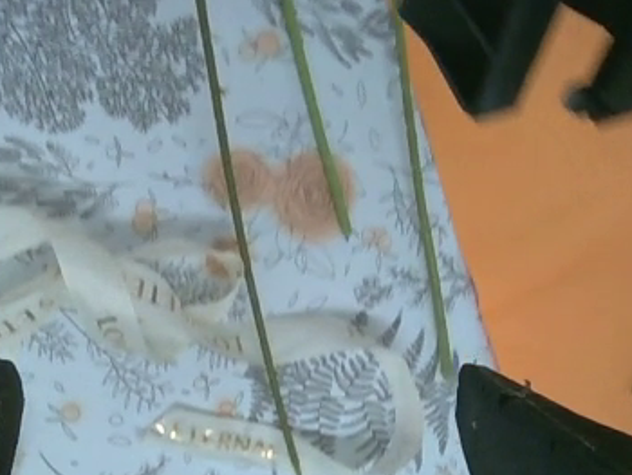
Range to the cream ribbon? Report lengths in centimetres. Just the number. 30.7
Which direction, left or right, aligns the end effector with the green stem located at column 298, row 51? right
How much approach distance remains between the fingertips and the green stem located at column 298, row 51? Report lengths in centimetres. Just the number. 23.4
left shift needed to align gripper with the cream ribbon? yes
